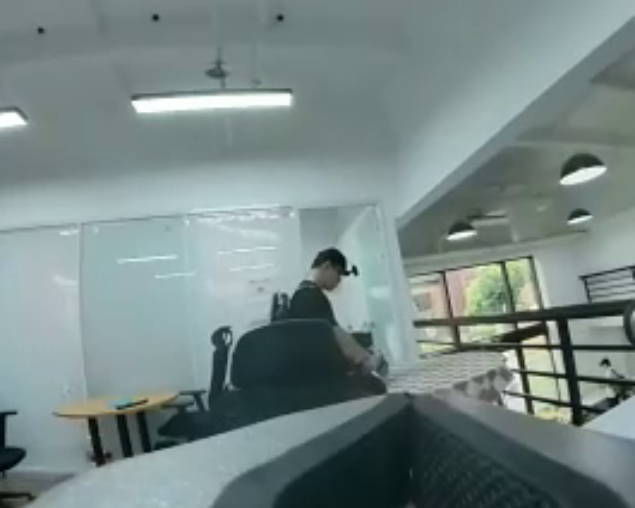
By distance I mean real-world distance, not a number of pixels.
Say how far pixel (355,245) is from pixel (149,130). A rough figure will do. Somewhere around 9 ft.
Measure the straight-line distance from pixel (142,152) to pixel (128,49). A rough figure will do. About 4 ft apart.
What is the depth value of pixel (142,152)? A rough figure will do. About 13 ft from the camera.
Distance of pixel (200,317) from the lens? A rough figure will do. Roughly 12 ft.
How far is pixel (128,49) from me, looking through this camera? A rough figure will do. Depth: 10 ft.
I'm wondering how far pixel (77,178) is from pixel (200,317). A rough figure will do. It's about 7 ft.
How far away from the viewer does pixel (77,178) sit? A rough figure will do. The camera is 12 ft from pixel (77,178).
